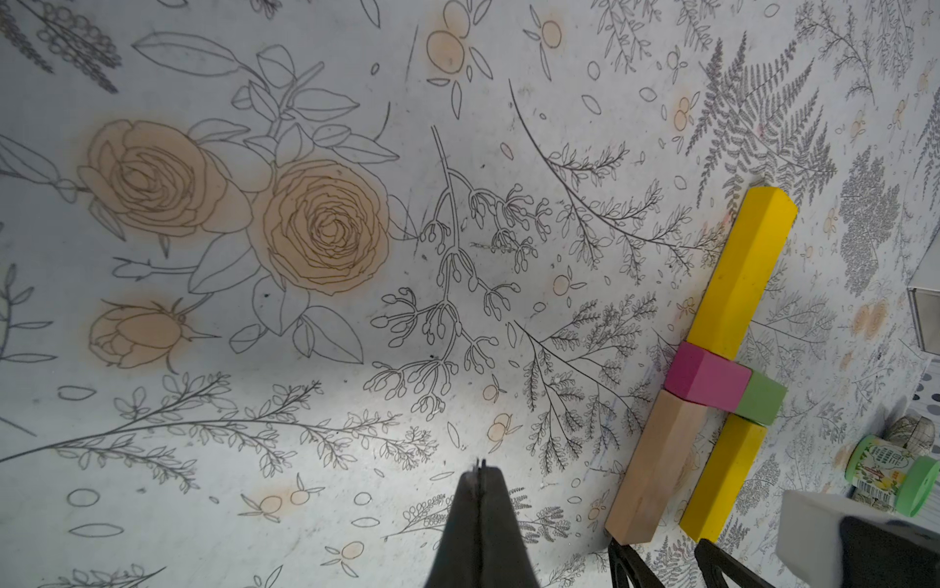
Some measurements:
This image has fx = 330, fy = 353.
> will need to grip the long yellow block at column 768, row 209, how wide is it
Reply in plain English.
Around 3.0 cm across.
> How much jaw opening does the wood block at column 677, row 417 require? Reply in plain English.
About 3.2 cm.
> Tell me how long the wood block at column 677, row 417 is, end to end. Reply in plain English.
I'd guess 9.2 cm.
> Estimate how far from the lens the long yellow block at column 768, row 209 is. Reply in plain English.
About 18.2 cm from the camera.
> I'd like the distance from the camera to the green block at column 762, row 399. Reply in plain English.
Approximately 23.4 cm.
> Find the depth of the wood block at column 677, row 417. Reply in plain English.
About 19.5 cm.
